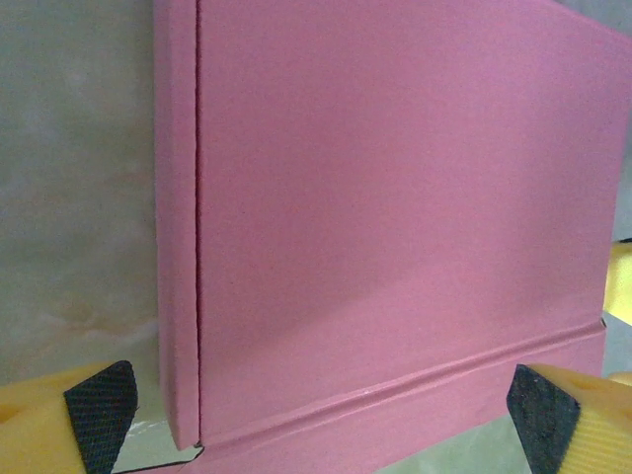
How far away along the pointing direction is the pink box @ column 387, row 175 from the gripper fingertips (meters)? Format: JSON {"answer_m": 0.037}
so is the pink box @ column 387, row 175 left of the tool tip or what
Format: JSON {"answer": false}
